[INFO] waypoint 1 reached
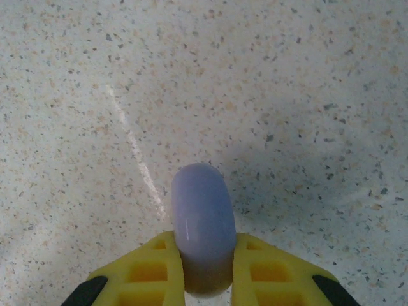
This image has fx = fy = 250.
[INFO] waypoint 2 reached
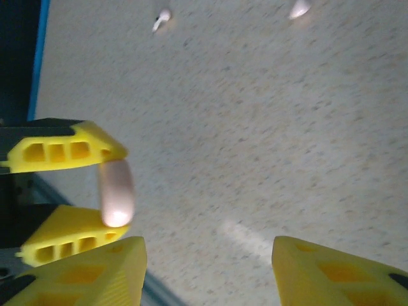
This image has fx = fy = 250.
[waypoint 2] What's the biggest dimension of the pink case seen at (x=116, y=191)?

0.04 m

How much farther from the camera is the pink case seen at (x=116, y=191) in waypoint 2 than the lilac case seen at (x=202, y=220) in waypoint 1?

0.07 m

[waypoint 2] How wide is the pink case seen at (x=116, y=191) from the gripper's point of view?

0.02 m

